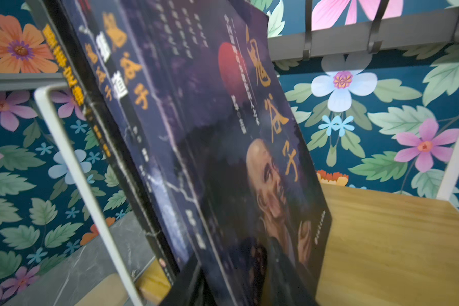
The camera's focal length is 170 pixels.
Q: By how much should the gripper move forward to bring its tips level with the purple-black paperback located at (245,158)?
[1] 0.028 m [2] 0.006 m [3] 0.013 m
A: 1
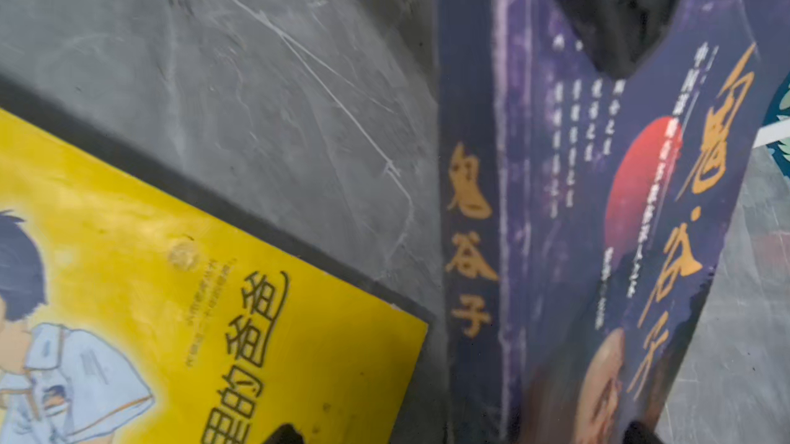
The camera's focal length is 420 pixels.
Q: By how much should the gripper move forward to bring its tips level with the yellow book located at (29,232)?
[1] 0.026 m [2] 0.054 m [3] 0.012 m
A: 2
